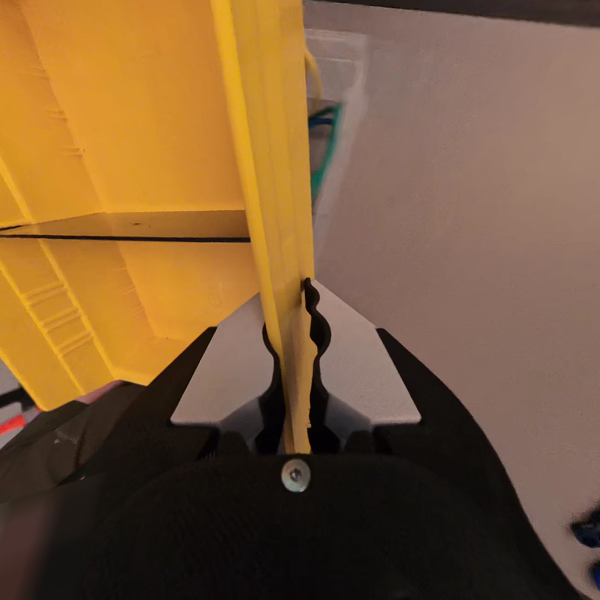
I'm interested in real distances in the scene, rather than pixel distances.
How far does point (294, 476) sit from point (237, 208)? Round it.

The straight-line distance between point (237, 208) and point (294, 476) is 16 centimetres.

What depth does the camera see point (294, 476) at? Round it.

The z-distance from the camera to point (294, 476) is 5 centimetres.

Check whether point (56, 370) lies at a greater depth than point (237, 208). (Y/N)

Y

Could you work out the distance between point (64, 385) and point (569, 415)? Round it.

The distance of point (64, 385) from point (569, 415) is about 51 centimetres.

